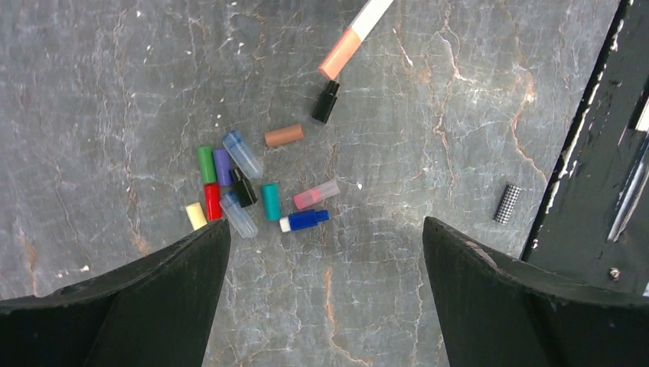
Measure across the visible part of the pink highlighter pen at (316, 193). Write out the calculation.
Actual size: about 3.8 cm
Opposite edges: (295, 203), (337, 185)
Size in the image = sqrt((337 - 295)^2 + (203 - 185)^2) = 46 px
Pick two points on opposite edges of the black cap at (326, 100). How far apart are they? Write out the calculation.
Actual size: about 3.4 cm
Opposite edges: (318, 120), (335, 81)
Size in the image = sqrt((335 - 318)^2 + (120 - 81)^2) = 43 px
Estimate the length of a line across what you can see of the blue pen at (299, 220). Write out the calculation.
Actual size: about 4.1 cm
Opposite edges: (280, 224), (328, 214)
Size in the image = sqrt((328 - 280)^2 + (224 - 214)^2) = 49 px
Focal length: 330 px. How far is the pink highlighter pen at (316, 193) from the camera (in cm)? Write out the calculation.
Depth = focal length * actual size / size in the image = 330 * 3.8 / 46 = 27.3 cm
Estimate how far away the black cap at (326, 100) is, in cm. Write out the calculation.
Depth = focal length * actual size / size in the image = 330 * 3.4 / 43 = 26.1 cm
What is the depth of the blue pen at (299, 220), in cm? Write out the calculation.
Depth = focal length * actual size / size in the image = 330 * 4.1 / 49 = 27.6 cm
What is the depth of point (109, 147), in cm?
27.8
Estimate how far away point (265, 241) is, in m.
0.293
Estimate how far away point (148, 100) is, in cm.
27.2
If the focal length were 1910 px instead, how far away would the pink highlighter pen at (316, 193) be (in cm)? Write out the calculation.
Depth = focal length * actual size / size in the image = 1910 * 3.8 / 46 = 157.8 cm
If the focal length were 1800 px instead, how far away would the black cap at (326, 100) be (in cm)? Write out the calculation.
Depth = focal length * actual size / size in the image = 1800 * 3.4 / 43 = 142.3 cm
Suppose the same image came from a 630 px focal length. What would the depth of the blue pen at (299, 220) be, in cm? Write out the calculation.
Depth = focal length * actual size / size in the image = 630 * 4.1 / 49 = 52.7 cm
